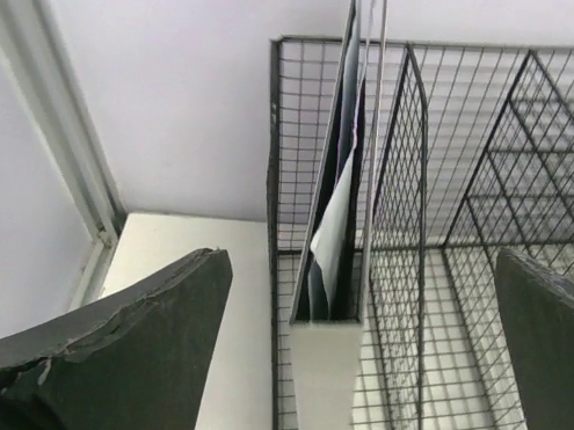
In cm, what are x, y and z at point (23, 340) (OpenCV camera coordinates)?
(-4.2, 2.0, 8.8)

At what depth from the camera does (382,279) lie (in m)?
0.51

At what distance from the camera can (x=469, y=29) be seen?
0.36m

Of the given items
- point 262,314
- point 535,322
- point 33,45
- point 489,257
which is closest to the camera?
point 535,322

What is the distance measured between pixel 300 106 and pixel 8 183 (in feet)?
0.75

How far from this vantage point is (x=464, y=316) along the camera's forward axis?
48.0 centimetres

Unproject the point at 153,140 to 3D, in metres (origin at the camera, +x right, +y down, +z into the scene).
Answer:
(-0.118, -0.067, 0.476)

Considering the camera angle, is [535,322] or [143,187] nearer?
[535,322]

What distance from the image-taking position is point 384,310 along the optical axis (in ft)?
1.59

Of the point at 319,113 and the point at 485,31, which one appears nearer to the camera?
the point at 485,31

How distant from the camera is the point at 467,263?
523 millimetres

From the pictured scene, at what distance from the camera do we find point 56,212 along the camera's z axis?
0.48 m

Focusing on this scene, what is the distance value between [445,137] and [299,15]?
0.17 metres

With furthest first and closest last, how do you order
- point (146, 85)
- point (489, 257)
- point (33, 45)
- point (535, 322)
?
point (489, 257)
point (146, 85)
point (33, 45)
point (535, 322)

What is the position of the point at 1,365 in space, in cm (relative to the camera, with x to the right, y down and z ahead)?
(-3.6, 1.9, 7.0)

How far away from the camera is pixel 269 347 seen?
0.46 m

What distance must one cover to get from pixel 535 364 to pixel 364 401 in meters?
0.34

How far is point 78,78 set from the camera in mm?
430

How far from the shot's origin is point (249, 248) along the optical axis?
0.53 m

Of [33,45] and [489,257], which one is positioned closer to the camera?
[33,45]

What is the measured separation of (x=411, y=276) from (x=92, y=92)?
33.7 centimetres

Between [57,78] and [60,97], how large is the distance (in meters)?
0.02

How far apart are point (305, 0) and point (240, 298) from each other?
0.27m
